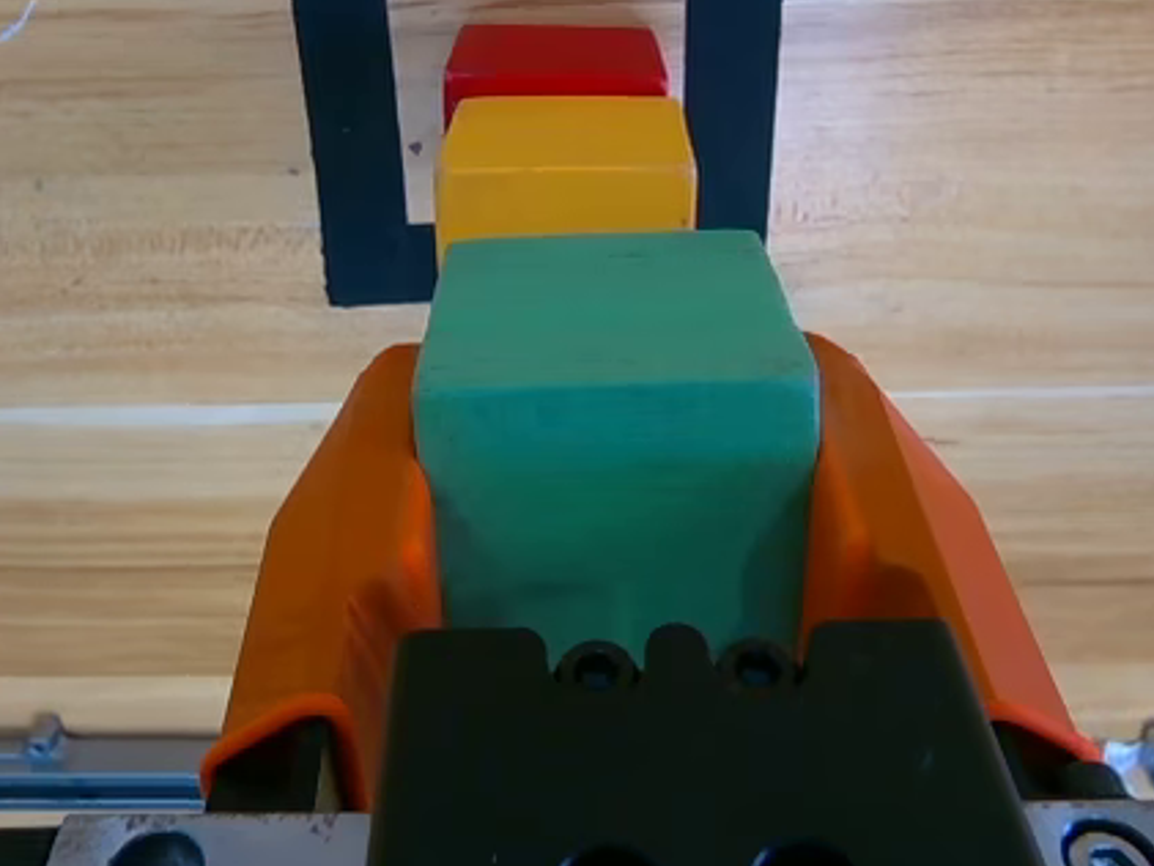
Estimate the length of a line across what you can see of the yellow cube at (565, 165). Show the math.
True size ~ 3.9 cm
Endpoints: (436, 188), (690, 143)
Apparent size = sqrt((690 - 436)**2 + (188 - 143)**2) = 258 px
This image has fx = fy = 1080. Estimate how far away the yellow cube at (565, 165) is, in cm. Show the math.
Distance from the camera = focal length * true size / apparent size = 1080 * 3.9 / 258 = 16.3 cm
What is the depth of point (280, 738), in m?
0.087
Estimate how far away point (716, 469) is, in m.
0.113
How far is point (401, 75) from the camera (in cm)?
23.1
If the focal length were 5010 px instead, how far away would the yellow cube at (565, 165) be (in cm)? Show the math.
Distance from the camera = focal length * true size / apparent size = 5010 * 3.9 / 258 = 75.7 cm
